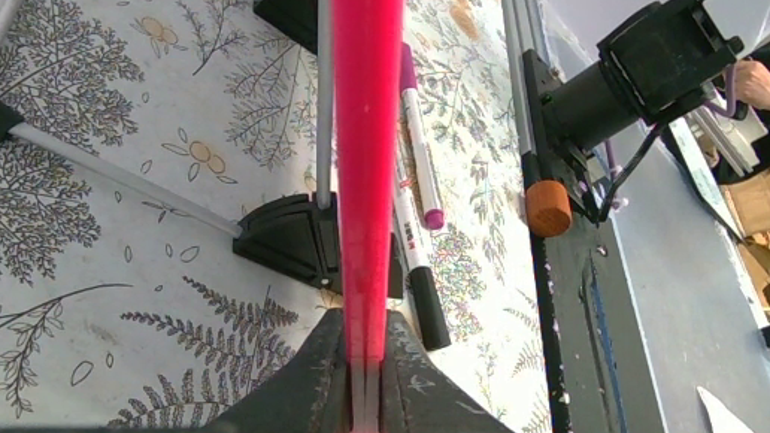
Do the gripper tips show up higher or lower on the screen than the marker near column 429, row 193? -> lower
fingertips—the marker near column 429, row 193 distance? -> roughly 21.6 centimetres
